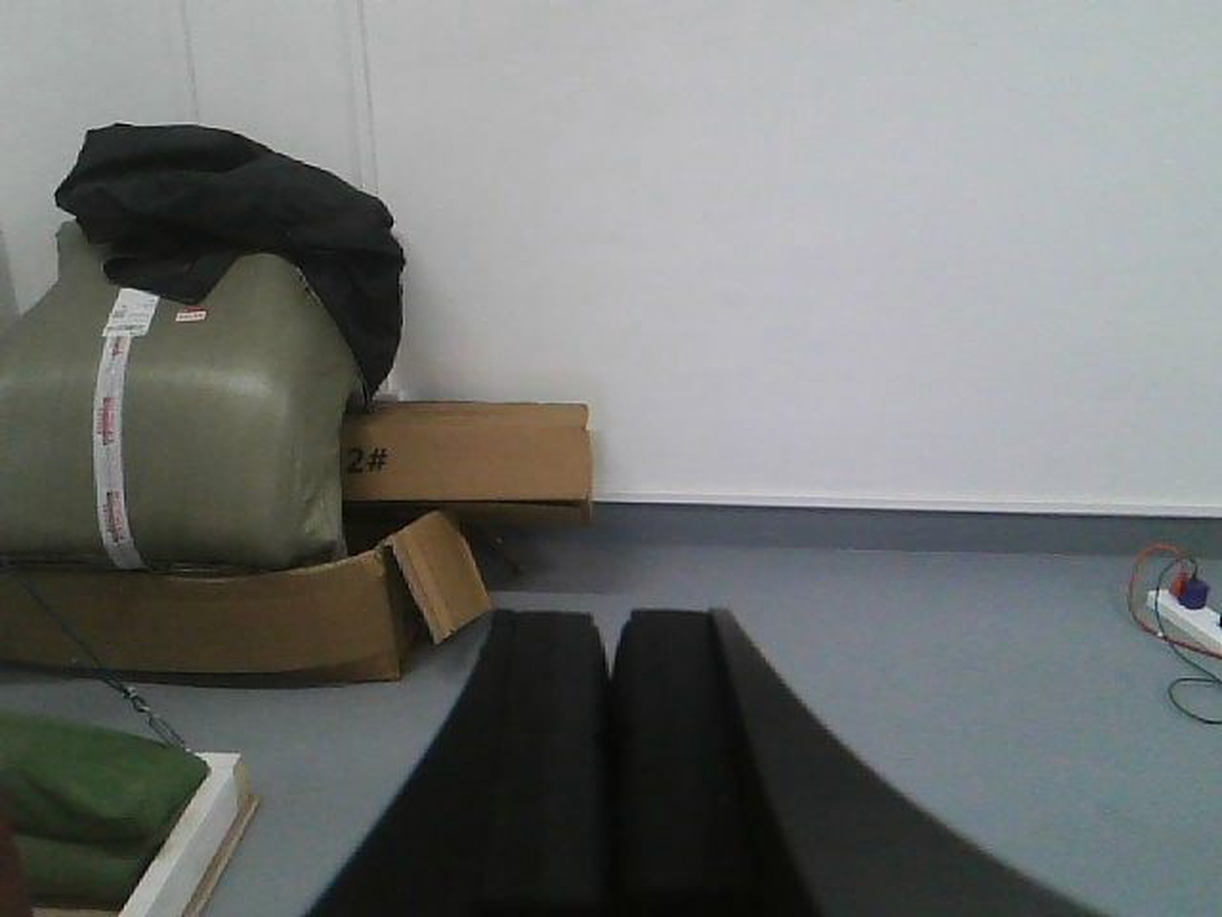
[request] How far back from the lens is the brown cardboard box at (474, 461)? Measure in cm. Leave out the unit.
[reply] 177.5
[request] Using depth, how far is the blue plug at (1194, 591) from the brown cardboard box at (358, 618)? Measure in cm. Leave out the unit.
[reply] 156.7
